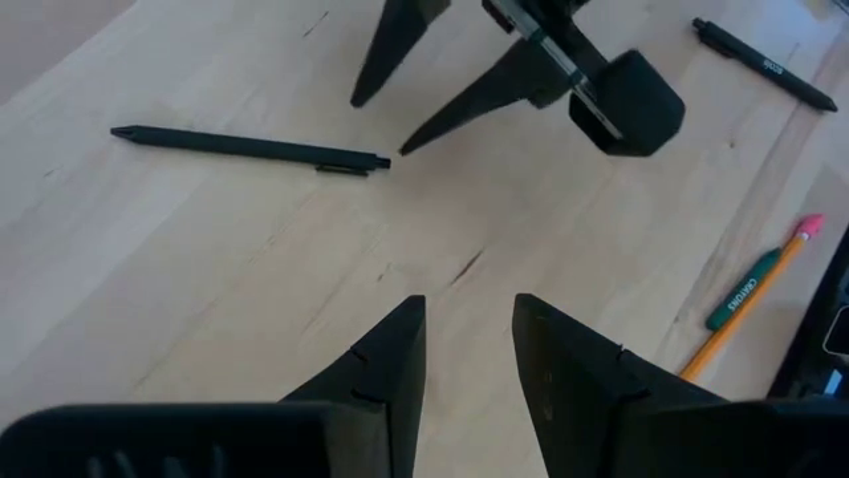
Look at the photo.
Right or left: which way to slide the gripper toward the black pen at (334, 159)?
Left.
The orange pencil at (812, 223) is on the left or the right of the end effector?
Right.
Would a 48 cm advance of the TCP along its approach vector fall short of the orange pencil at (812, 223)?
Nope.
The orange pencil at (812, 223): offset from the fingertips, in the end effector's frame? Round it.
29 cm right / 4 cm down / 22 cm forward.
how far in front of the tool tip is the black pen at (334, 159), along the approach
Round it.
15 cm.
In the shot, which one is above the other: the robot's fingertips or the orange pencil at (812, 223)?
The orange pencil at (812, 223).
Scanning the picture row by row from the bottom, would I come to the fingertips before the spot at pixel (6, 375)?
Nope.
